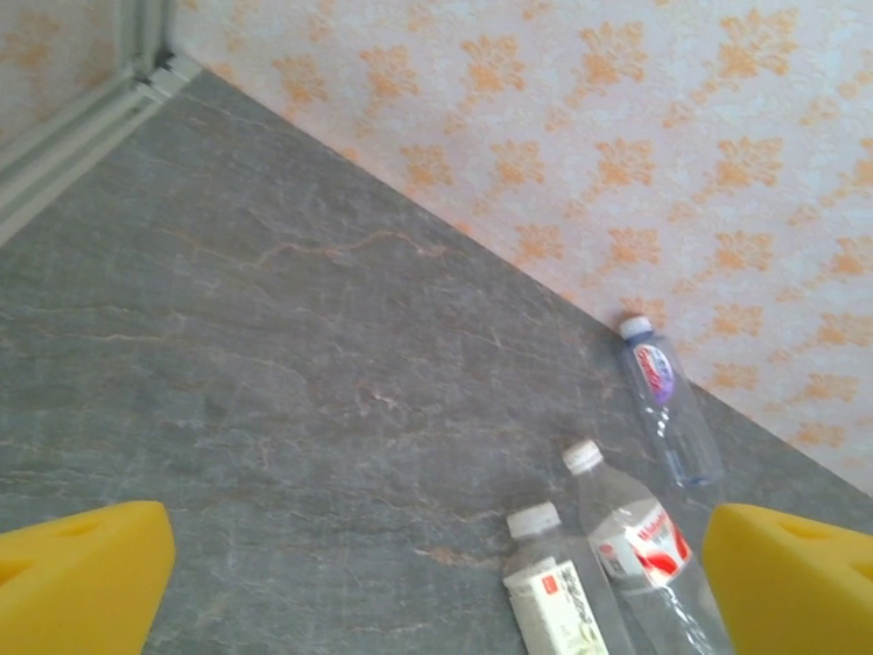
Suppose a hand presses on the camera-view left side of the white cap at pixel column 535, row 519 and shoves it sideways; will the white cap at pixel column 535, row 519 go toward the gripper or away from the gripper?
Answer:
away from the gripper
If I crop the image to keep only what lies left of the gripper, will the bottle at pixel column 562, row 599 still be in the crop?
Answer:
no
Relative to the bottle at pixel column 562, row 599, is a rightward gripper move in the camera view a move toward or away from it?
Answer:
toward
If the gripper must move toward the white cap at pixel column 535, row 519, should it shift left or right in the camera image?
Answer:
right
